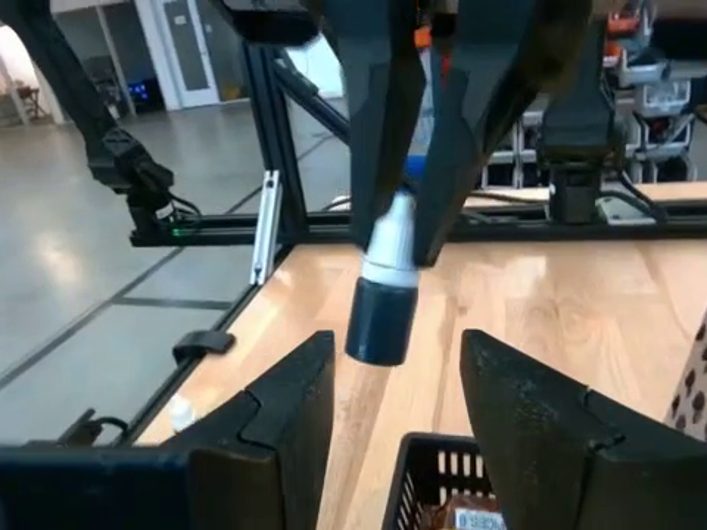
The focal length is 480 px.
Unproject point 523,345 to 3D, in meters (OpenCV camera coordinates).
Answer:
(0.148, 0.070, 0.413)

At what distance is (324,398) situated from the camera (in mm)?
86

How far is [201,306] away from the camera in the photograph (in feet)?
7.657

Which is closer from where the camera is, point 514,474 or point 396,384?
point 514,474

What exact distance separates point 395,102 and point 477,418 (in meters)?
0.091

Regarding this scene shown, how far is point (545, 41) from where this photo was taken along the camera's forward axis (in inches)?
5.04

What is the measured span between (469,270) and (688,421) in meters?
0.373

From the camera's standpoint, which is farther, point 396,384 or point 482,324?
point 482,324

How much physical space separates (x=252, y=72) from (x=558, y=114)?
355mm

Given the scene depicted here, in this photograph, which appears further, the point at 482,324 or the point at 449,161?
the point at 482,324

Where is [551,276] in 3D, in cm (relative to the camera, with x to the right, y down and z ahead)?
(21.2, 1.2, 50.8)

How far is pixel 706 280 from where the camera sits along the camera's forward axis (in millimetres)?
462

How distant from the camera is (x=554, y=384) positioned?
75 millimetres

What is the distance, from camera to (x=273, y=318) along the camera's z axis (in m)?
0.509

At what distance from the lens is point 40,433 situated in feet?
5.424

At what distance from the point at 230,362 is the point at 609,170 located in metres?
0.466

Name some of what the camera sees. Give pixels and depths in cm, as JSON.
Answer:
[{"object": "small dark bottle", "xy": [377, 318], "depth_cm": 13.5}]

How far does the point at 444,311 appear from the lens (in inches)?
18.76
